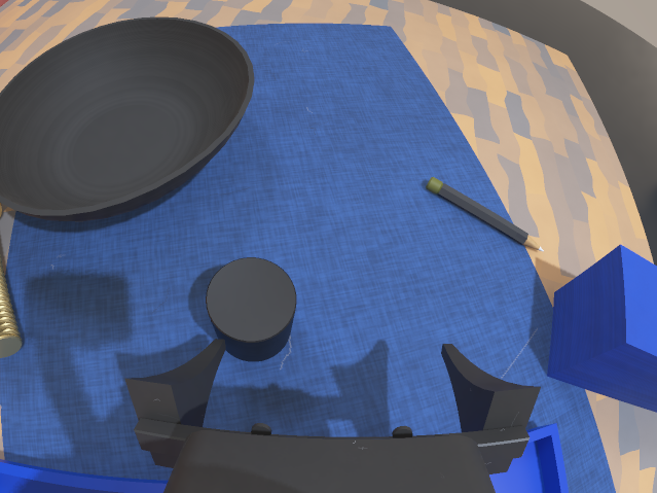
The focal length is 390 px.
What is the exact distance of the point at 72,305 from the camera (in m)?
0.161

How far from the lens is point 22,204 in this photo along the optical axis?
147mm

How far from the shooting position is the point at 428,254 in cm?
20.7

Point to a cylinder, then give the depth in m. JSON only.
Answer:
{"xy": [252, 308], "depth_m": 0.142}

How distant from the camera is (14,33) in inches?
10.59

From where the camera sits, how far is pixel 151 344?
0.160 metres

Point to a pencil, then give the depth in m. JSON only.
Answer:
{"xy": [481, 213], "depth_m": 0.220}

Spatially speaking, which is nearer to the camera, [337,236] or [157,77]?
[337,236]

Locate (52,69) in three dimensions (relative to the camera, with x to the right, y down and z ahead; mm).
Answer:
(-187, -119, 196)

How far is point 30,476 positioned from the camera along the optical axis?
0.348ft

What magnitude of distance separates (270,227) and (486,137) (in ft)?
0.595

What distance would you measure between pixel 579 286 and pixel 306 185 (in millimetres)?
166

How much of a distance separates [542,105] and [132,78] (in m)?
0.354

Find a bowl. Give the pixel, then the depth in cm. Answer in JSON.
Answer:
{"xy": [113, 118], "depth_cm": 21.8}

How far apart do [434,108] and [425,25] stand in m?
0.149

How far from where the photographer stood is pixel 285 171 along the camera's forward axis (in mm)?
221

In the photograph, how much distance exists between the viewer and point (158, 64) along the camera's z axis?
0.756 feet

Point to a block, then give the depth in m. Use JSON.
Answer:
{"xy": [640, 337], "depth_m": 0.131}

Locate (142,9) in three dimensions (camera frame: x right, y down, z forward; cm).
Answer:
(-18.5, -23.2, 30.0)

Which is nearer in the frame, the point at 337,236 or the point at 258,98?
the point at 337,236

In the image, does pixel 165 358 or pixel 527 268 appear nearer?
pixel 165 358
